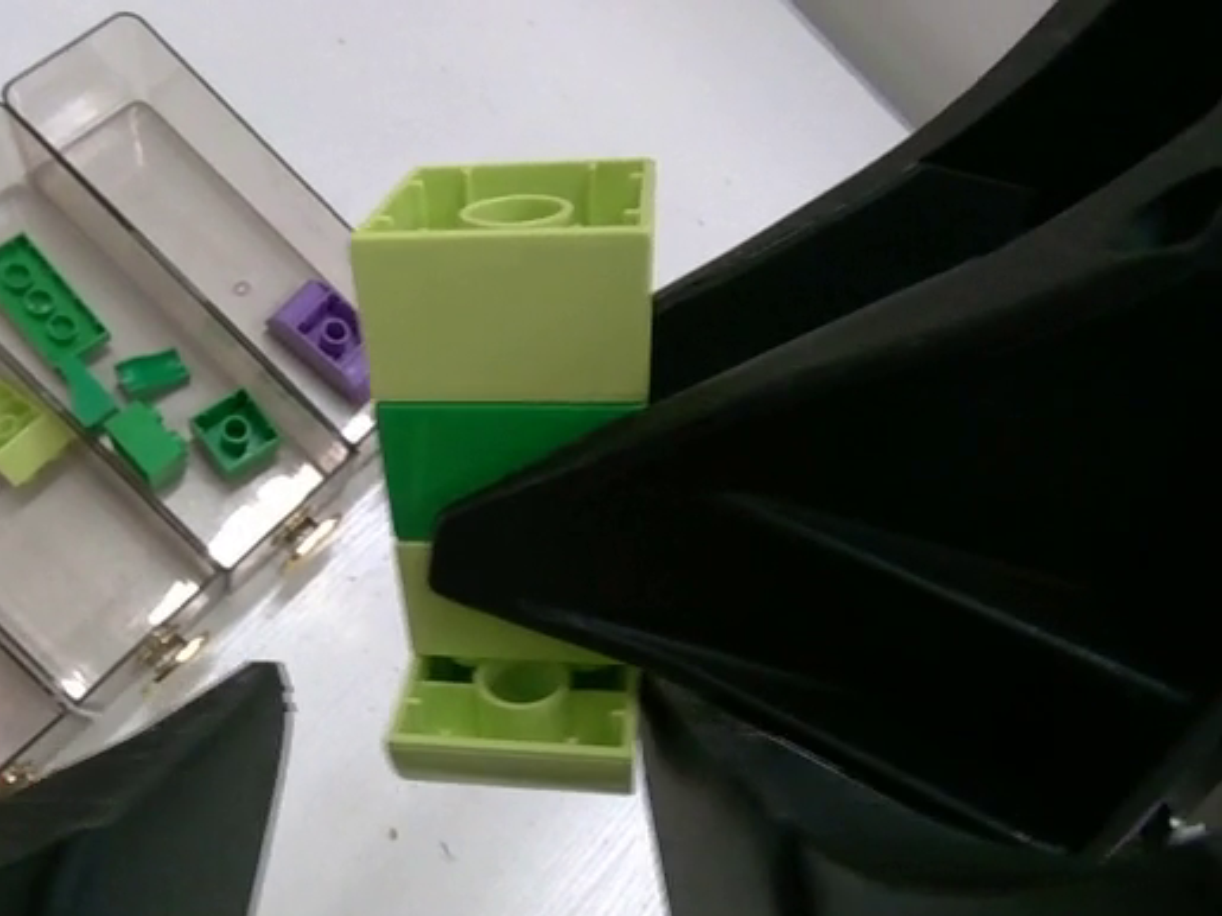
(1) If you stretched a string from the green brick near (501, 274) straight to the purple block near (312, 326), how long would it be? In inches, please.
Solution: 15.6 inches
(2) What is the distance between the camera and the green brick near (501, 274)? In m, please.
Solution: 0.099 meters
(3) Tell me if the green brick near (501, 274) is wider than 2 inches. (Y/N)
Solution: N
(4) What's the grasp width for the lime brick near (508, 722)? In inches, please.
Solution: 0.6 inches
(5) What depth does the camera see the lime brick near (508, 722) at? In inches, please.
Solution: 4.8 inches
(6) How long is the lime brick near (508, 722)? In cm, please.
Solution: 3.1 centimeters
